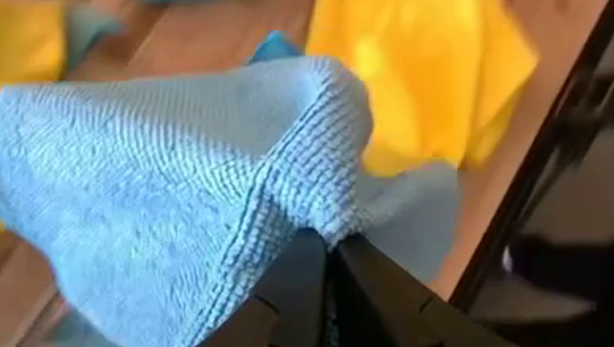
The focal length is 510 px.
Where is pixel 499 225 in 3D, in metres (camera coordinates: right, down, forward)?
(0.167, 0.045, 0.455)

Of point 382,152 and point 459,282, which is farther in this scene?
point 459,282

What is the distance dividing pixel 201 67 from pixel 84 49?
8.1 cm

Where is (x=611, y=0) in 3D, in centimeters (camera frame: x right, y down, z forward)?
(29.1, -16.5, 49.8)

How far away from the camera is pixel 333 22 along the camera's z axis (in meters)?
0.392

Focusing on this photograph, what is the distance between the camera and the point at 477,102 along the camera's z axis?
41.0 centimetres

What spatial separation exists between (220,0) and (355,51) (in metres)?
0.106

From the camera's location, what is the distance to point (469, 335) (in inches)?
2.54

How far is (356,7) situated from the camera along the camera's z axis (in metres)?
0.397

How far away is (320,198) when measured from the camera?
100mm

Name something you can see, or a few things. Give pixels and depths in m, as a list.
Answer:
- cloth (318, 202): 0.100 m

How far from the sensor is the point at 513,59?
0.428 meters

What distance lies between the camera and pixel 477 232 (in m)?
0.449

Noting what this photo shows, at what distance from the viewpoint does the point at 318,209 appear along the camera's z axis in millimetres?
100

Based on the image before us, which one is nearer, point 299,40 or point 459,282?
point 299,40

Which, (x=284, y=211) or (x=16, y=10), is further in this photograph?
(x=16, y=10)

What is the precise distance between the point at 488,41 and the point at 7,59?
1.159 feet

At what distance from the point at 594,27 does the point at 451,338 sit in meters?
0.521
